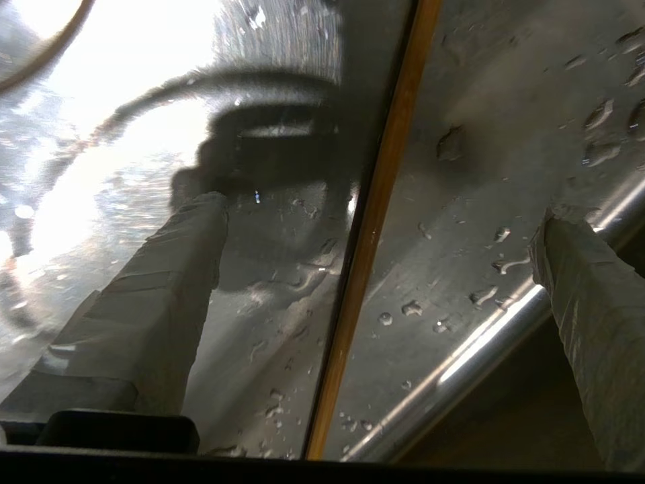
measured depth of the chopstick at [373, 221]: 0.15 m.
depth of pixel [402, 35]: 0.12 m.
pixel [46, 71] or pixel [207, 392] farther away: Pixel [207, 392].
